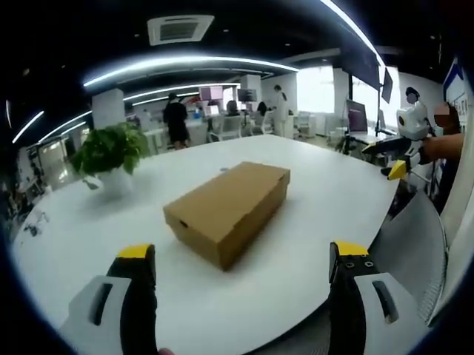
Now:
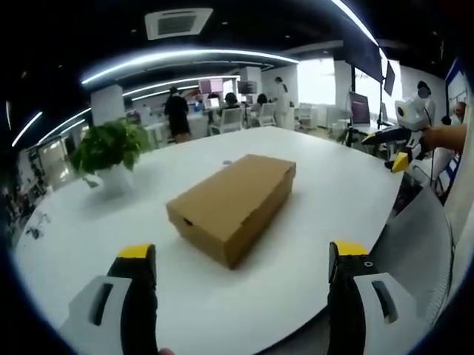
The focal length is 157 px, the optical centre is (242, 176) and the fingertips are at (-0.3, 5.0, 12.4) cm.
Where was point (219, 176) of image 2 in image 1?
[215, 182]
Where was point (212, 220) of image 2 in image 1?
[206, 222]
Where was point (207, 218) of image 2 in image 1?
[201, 220]
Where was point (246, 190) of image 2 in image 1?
[240, 195]
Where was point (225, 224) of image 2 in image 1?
[219, 227]
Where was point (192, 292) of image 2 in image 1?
[188, 292]
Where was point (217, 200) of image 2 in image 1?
[212, 205]
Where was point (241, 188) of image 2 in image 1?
[235, 193]
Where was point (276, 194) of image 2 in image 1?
[270, 200]
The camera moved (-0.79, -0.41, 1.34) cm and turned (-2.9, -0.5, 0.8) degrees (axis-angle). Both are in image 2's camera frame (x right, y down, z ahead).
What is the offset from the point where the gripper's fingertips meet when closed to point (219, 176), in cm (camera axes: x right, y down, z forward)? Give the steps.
In image 1: (215, 182)
Lens distortion: small
With the camera's turn undone = (215, 182) rotated by (2.9, 0.5, -0.8) degrees = (216, 174)
Disparity in x = 216 - 219 = -3 px, too small to triangulate
Depth by eye ≈ 36.2 cm
Right of the camera = (x - centre x) × depth / focal length = (219 - 242) × 36.2 / 157 = -5.3 cm
Down from the camera = (y - centre y) × depth / focal length = (176 - 176) × 36.2 / 157 = 0.0 cm
Offset = (right, down, depth) - fingertips = (-5.3, 0.0, 36.2) - (-0.3, 5.0, 12.4) = (-5.0, -5.0, 23.8) cm
Would closing now pinch that exact spot? no
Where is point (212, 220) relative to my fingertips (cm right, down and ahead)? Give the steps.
In image 1: (206, 222)
Lens distortion: small
With the camera's turn undone = (206, 222) rotated by (2.9, 0.5, -0.8) degrees = (208, 214)
Disparity in y = 214 - 220 = -6 px, too small to triangulate
Depth by eye ≈ 23.5 cm
Right of the camera ≈ -4.8 cm
Down from the camera ≈ 6.9 cm
Offset = (right, down, depth) - fingertips = (-4.8, 6.9, 23.5) - (-0.3, 5.0, 12.4) = (-4.5, 1.9, 11.1) cm
Would closing now pinch that exact spot? no
